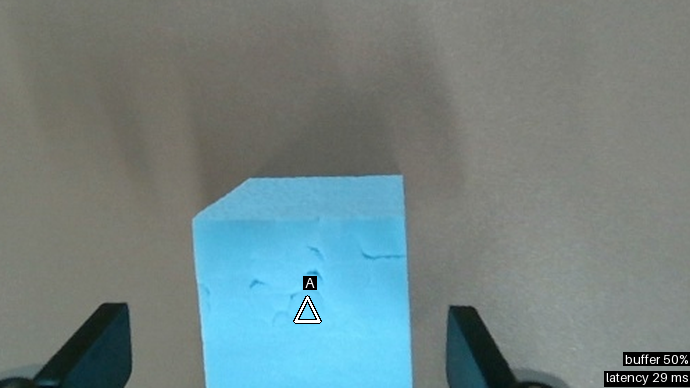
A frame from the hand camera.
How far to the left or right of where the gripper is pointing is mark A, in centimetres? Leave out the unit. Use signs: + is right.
0.6

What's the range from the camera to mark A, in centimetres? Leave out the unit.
14.9

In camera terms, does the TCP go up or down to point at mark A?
up

